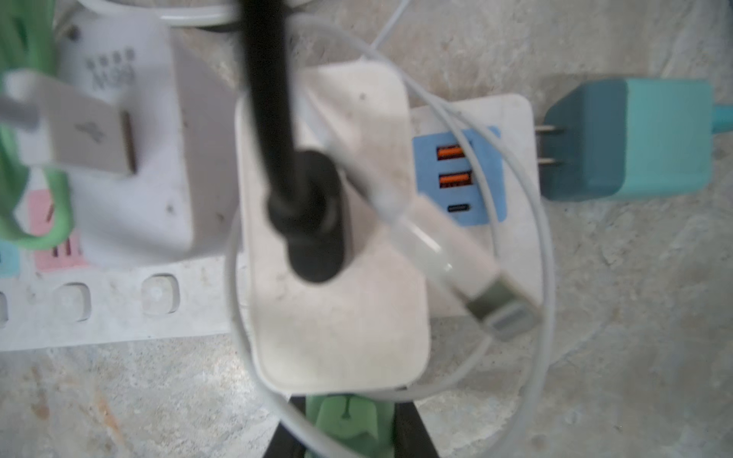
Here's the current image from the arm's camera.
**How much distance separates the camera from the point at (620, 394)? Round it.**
0.12 meters

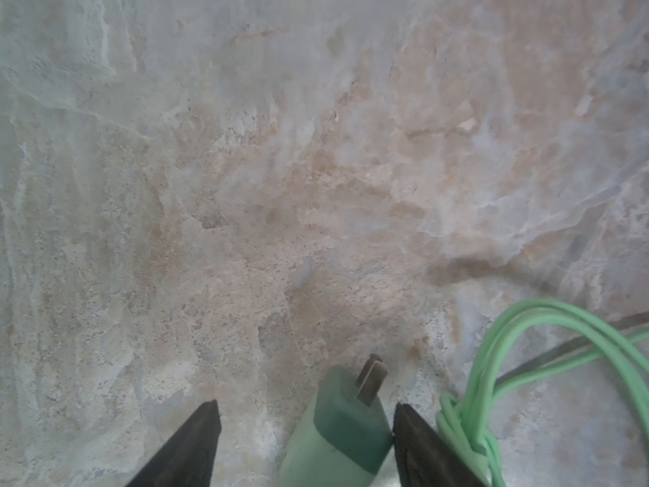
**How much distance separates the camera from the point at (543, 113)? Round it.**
0.15 meters

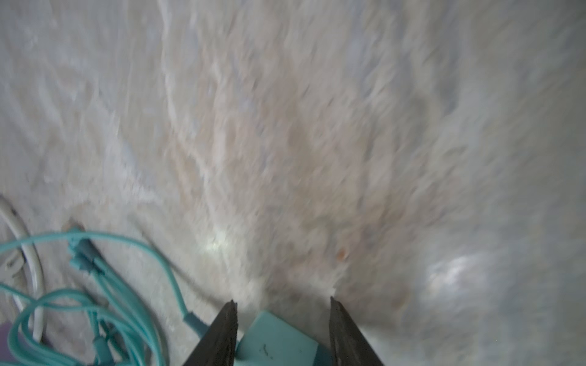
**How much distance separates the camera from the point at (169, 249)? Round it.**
0.13 meters

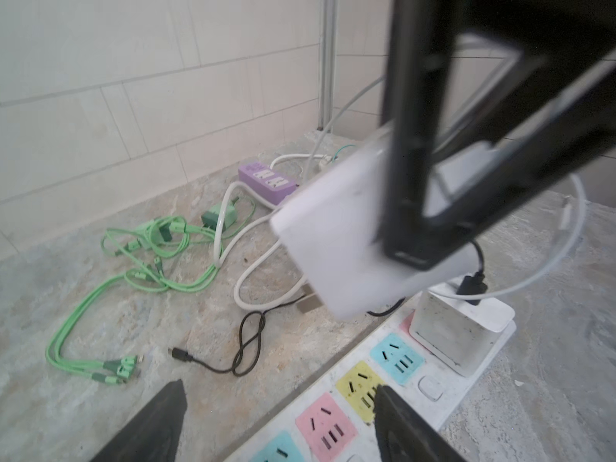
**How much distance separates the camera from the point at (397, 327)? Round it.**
0.25 meters

